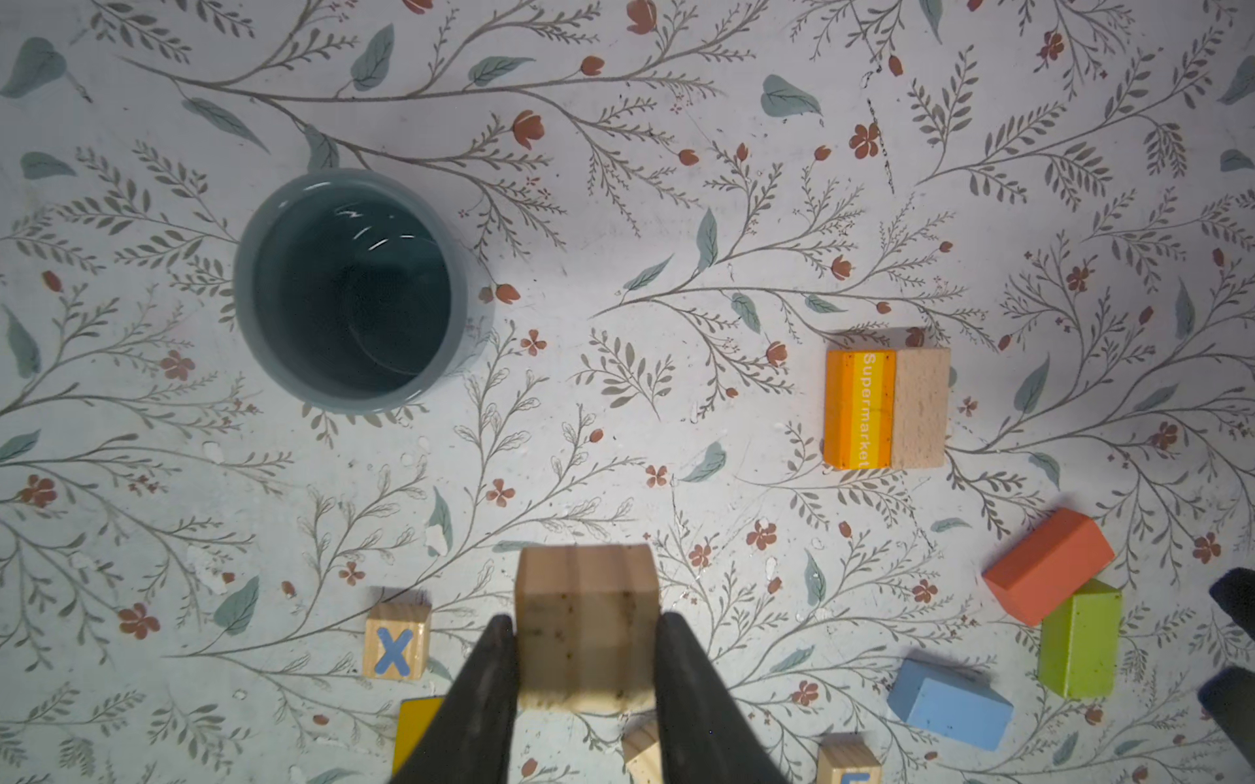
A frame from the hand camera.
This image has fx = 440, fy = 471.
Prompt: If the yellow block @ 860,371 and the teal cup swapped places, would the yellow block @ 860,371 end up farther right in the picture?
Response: no

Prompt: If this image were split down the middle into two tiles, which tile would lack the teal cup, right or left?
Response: right

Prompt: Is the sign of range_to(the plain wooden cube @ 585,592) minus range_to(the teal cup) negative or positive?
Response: negative

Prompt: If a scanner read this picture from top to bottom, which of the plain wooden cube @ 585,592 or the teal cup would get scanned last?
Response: the plain wooden cube

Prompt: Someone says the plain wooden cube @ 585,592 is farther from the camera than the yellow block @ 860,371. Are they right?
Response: no

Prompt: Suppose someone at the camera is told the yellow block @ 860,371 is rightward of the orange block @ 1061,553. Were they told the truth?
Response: no

